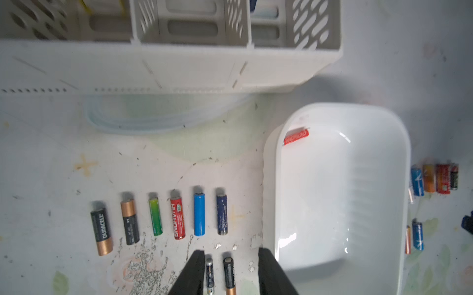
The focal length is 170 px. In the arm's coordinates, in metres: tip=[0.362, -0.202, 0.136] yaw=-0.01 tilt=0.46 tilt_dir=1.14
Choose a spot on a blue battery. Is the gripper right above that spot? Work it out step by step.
Blue battery: pixel (199, 197)
Spot straight below the gripper: (213, 192)
Error right in the image: about -0.017 m
Error up in the image: about -0.001 m
Image right, in the arm's axes = (cos(yaw), sin(yaw)) = (cos(-0.01), sin(-0.01)) = (1.000, -0.010)
Image up, in the arm's axes = (-sin(yaw), cos(yaw)) = (0.010, 1.000)
Move = error right * image right + error up * image up = -0.017 * (1.000, -0.010) + (-0.001) * (0.010, 1.000) = (-0.017, -0.001) m
Goal = tip + move = (0.362, -0.202) + (-0.017, -0.001) = (0.345, -0.203) m
Distance to move = sqrt((-0.017)^2 + (-0.001)^2) = 0.017 m
Lined up (within 0.02 m)? 0.017 < 0.02, so yes
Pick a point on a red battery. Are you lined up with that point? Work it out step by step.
Red battery: pixel (176, 200)
Spot straight below the gripper: (213, 192)
Error right in the image: about -0.044 m
Error up in the image: about -0.002 m
Image right, in the arm's axes = (cos(yaw), sin(yaw)) = (cos(-0.01), sin(-0.01)) = (1.000, -0.010)
Image up, in the arm's axes = (-sin(yaw), cos(yaw)) = (0.010, 1.000)
Move = error right * image right + error up * image up = -0.044 * (1.000, -0.010) + (-0.002) * (0.010, 1.000) = (-0.044, -0.002) m
Goal = tip + move = (0.362, -0.202) + (-0.044, -0.002) = (0.318, -0.204) m
Distance to move = sqrt((-0.044)^2 + (-0.002)^2) = 0.044 m
Lined up (within 0.02 m)? 0.044 >= 0.02, so no
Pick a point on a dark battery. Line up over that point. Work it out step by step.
Dark battery: pixel (128, 213)
Spot straight below the gripper: (213, 192)
Error right in the image: about -0.097 m
Error up in the image: about -0.015 m
Image right, in the arm's axes = (cos(yaw), sin(yaw)) = (cos(-0.01), sin(-0.01)) = (1.000, -0.010)
Image up, in the arm's axes = (-sin(yaw), cos(yaw)) = (0.010, 1.000)
Move = error right * image right + error up * image up = -0.097 * (1.000, -0.010) + (-0.015) * (0.010, 1.000) = (-0.097, -0.014) m
Goal = tip + move = (0.362, -0.202) + (-0.097, -0.014) = (0.265, -0.216) m
Distance to move = sqrt((-0.097)^2 + (-0.014)^2) = 0.098 m
Lined up to begin with (within 0.02 m)? 0.098 >= 0.02, so no
